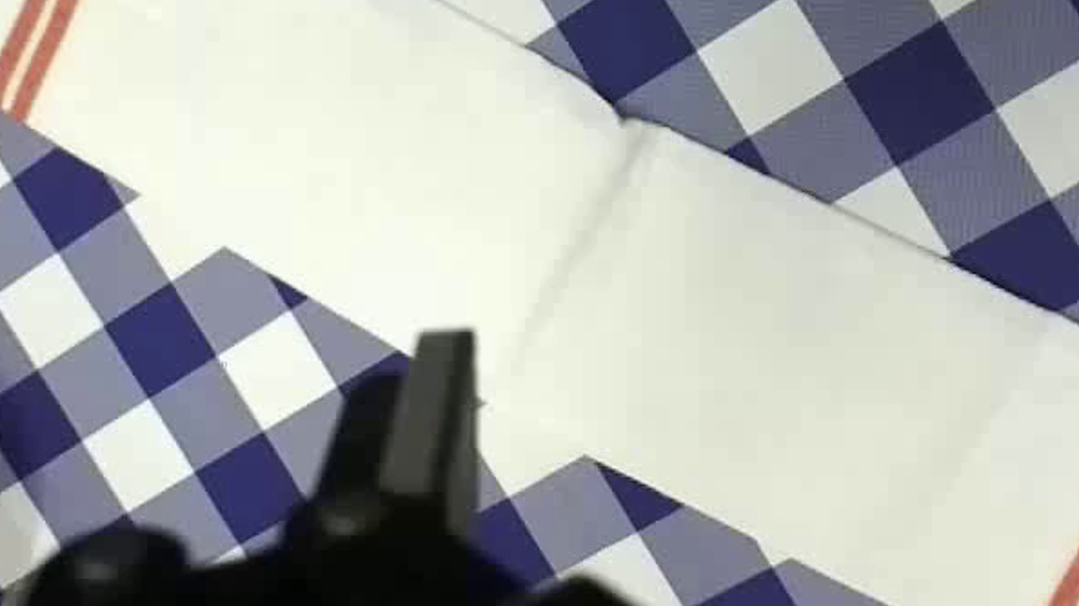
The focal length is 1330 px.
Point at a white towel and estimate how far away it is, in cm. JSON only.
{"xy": [732, 345], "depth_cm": 56.2}
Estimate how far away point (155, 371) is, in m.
0.64
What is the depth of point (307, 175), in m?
0.60
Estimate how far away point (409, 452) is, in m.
0.13
